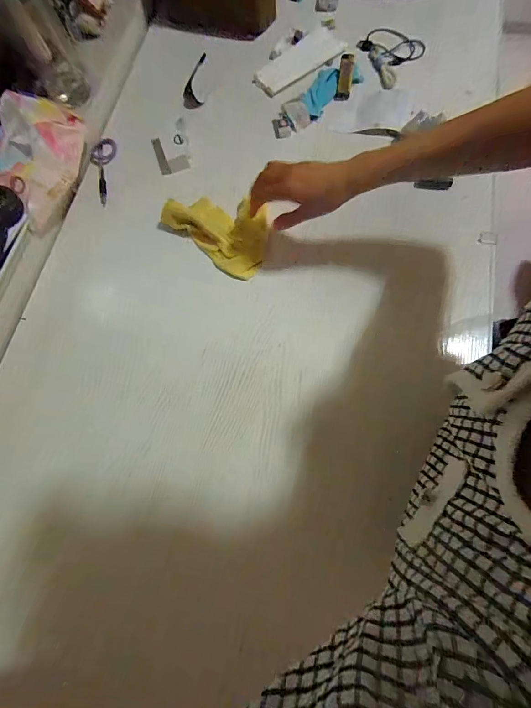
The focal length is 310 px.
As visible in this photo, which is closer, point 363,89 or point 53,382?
point 53,382

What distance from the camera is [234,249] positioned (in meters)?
0.483

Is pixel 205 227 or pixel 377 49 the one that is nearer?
pixel 205 227

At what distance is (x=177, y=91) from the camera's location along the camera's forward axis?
0.662 meters

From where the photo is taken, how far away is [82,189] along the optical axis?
1.884 ft

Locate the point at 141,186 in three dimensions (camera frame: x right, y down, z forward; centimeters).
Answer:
(-25.5, -34.5, 63.3)

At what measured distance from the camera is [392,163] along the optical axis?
0.349m

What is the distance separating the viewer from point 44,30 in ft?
1.613

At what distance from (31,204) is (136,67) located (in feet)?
1.369

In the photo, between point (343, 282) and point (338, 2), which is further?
point (338, 2)

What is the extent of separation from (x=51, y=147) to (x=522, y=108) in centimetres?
63.9

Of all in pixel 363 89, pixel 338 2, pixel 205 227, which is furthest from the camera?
pixel 338 2

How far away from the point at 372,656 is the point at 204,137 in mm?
790

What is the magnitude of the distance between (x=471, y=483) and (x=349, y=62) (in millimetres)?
719

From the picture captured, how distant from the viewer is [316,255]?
0.479 metres

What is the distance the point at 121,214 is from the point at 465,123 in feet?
1.925

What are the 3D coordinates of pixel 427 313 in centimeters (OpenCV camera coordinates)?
(24.4, -6.2, 46.5)

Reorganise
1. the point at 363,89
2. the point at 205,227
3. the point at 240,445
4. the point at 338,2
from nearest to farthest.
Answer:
the point at 240,445 < the point at 205,227 < the point at 363,89 < the point at 338,2

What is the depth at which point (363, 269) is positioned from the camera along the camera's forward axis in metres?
0.475

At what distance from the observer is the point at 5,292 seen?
467mm

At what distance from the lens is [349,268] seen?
47.7 centimetres

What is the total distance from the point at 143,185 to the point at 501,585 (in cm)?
76.5

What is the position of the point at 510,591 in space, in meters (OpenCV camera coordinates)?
(0.125, 0.121, 0.157)
